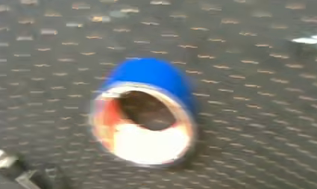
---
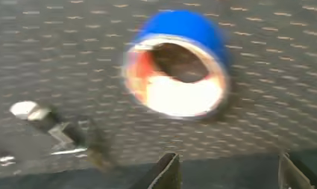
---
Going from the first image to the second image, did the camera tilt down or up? Down.
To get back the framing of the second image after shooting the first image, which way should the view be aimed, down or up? Down.
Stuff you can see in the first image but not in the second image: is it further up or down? Up.
